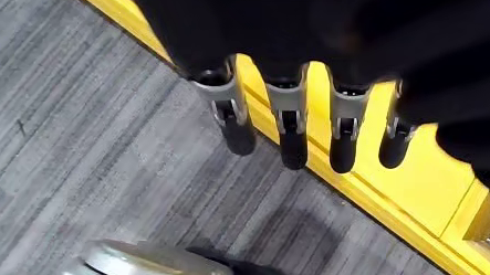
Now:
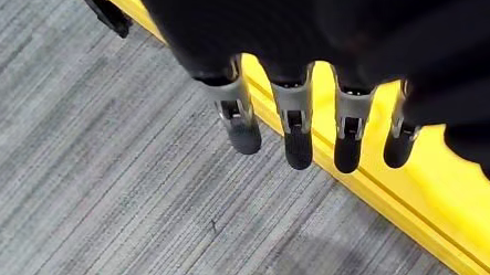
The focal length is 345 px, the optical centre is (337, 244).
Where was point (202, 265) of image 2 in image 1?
[12, 177]
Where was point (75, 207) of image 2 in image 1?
out of view
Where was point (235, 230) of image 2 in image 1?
[51, 134]
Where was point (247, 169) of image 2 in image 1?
[60, 57]
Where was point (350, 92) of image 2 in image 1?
on the gripper
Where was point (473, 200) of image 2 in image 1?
hidden
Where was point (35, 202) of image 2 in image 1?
out of view
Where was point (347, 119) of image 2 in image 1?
on the gripper
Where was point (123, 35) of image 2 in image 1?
out of view
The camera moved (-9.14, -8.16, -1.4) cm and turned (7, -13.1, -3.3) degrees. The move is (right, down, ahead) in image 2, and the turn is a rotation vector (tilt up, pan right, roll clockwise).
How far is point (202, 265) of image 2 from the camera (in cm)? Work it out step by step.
Same point in image 1: (12, 177)
Lens distortion: small
Without the rotation = (12, 177) rotated by (-7, 13.1, 3.3) degrees = (142, 214)
Disparity in x = 142 - 202 = -60 px
Pixels from centre = 142 - 337 = -195 px
Depth = (focal length * move right - pixels from centre * move ahead) / disparity = (345 * (-9.14) - (-195) * (-1.4)) / (-60) = (-3153.3 - 273) / (-60) = -3426.3 / (-60) = 57.1 cm
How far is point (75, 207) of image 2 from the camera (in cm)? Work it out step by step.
Same point in image 1: out of view, so can't triangulate
Depth ~ 56.6 cm
